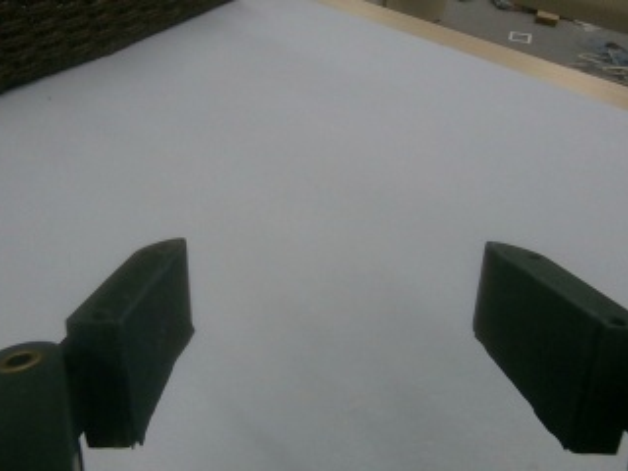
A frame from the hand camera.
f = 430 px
What is the distance between the camera and the spot at pixel [513, 413]?
1) 43 millimetres
2) 404 millimetres
3) 192 millimetres
4) 91 millimetres
3

What's the depth to the spot at pixel [57, 87]?
1) 190 millimetres
2) 104 millimetres
3) 57 millimetres
4) 346 millimetres
4

Looking at this photo, would you say the spot at pixel [493, 69] is nearer to the camera than the spot at pixel [340, 258]?
1) Yes
2) No
2

Which has the lower depth value, the spot at pixel [338, 108] or the spot at pixel [236, 403]?
1) the spot at pixel [236, 403]
2) the spot at pixel [338, 108]
1

Can you tell how far the spot at pixel [413, 430] is from the camera?
1) 89 millimetres
2) 184 millimetres
2

need distance the spot at pixel [338, 108] to the spot at pixel [57, 87]
1) 111 millimetres
2) 236 millimetres
3) 500 millimetres
2

